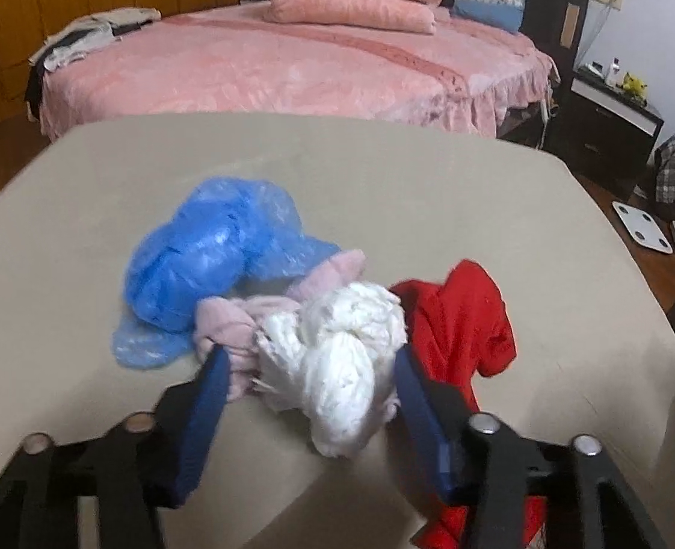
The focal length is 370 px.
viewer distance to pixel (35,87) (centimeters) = 97.4
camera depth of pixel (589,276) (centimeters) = 22.2
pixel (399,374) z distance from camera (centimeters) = 11.2
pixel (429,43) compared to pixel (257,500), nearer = pixel (257,500)
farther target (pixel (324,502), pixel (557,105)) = pixel (557,105)
